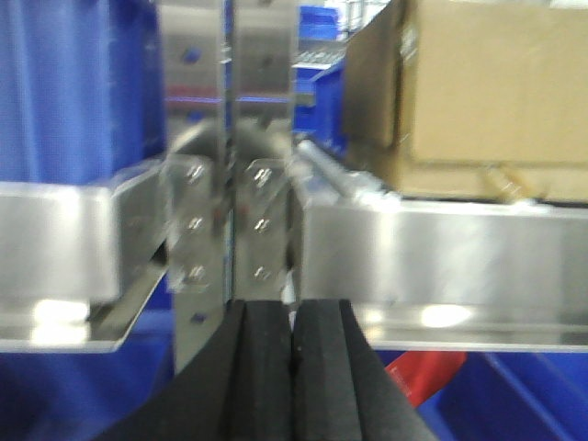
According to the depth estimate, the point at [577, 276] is 309 mm from the camera.
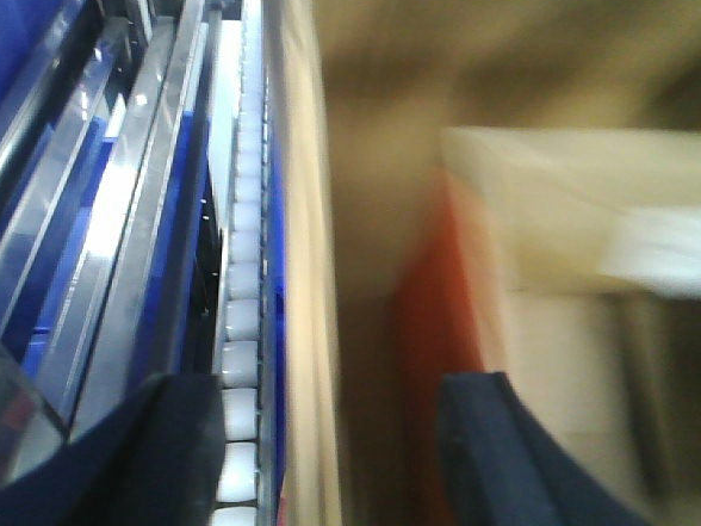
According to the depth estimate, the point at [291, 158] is 173 mm from the camera.
